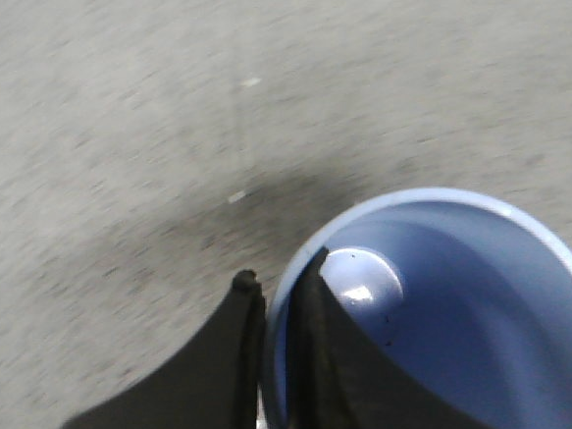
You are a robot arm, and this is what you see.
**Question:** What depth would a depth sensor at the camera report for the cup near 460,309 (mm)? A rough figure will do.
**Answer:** approximately 161 mm

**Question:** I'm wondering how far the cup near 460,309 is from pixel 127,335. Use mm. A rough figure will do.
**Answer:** approximately 158 mm

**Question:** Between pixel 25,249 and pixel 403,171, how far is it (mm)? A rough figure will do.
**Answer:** approximately 196 mm

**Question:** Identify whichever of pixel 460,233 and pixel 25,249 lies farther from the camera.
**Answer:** pixel 25,249

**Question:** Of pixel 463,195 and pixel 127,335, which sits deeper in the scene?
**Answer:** pixel 127,335

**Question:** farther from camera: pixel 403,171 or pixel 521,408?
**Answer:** pixel 403,171

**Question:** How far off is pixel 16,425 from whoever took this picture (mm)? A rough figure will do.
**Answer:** approximately 233 mm

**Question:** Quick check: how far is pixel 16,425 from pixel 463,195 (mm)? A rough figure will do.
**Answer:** approximately 231 mm

